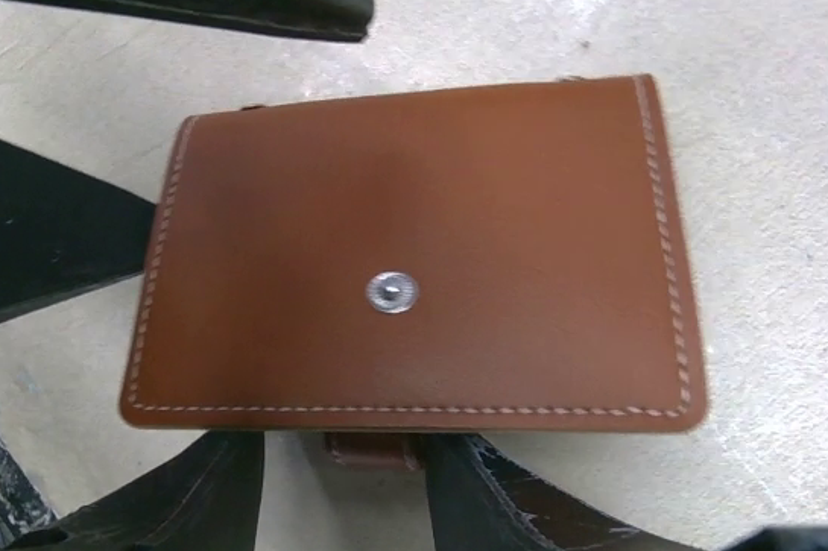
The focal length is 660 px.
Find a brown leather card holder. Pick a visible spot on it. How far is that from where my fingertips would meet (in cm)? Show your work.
Where the fingertips would meet: at (342, 428), depth ~ 14.8 cm
Brown leather card holder: at (479, 192), depth ~ 12.2 cm
Ahead = object depth - fingertip depth = 12.2 - 14.8 = -2.6 cm
Right of the fingertips ~ 2.6 cm
Down from the fingertips ~ -4.8 cm
Straight-line distance = sqrt(ahead**2 + right**2 + down**2) = sqrt((-2.6)**2 + 2.6**2 + (-4.8)**2) = 6.0 cm
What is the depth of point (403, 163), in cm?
12.8
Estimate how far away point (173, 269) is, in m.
0.131
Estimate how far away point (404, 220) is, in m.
0.124
